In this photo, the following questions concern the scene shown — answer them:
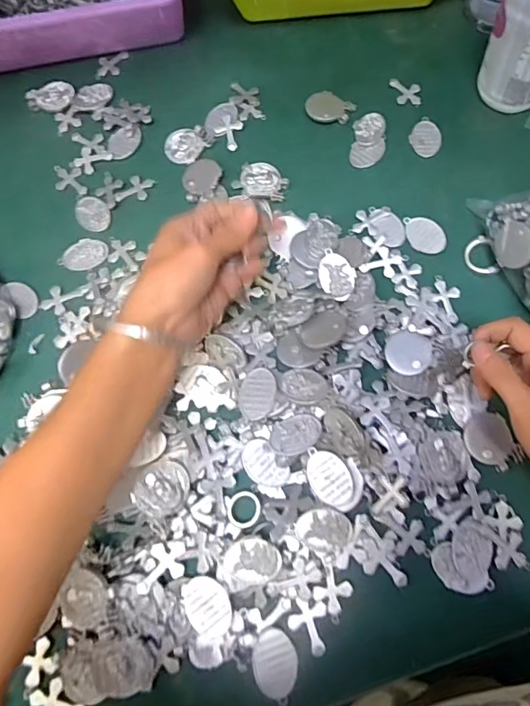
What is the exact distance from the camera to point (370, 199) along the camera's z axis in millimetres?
454

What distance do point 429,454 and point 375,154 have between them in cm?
28.8

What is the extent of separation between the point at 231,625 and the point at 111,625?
0.268 ft

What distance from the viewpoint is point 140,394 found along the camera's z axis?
1.047ft

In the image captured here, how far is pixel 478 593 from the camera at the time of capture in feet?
1.196

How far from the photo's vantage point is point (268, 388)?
412 mm

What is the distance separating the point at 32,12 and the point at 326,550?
59.0cm

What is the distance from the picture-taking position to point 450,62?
465 millimetres

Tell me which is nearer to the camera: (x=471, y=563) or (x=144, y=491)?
(x=471, y=563)

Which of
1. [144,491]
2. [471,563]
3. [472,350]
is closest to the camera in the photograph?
[472,350]

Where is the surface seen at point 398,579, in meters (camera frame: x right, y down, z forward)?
(0.102, 0.163, 0.379)

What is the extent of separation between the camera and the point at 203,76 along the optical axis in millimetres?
514

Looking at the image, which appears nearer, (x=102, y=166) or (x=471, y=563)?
(x=471, y=563)

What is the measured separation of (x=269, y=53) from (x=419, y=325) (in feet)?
1.121

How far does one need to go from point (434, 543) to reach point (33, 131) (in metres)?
0.544

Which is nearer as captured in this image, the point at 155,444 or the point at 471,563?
the point at 471,563

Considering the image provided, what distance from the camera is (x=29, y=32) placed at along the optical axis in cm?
52.1

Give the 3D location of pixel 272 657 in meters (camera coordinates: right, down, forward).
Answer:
(0.011, 0.208, 0.383)

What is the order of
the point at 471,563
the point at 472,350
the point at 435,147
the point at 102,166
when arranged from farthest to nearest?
the point at 102,166 > the point at 435,147 > the point at 471,563 > the point at 472,350

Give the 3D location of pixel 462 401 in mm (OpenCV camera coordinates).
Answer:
(165, 39, 394)

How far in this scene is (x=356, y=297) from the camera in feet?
1.399

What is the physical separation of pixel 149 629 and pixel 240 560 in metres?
0.075

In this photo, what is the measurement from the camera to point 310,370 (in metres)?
0.413
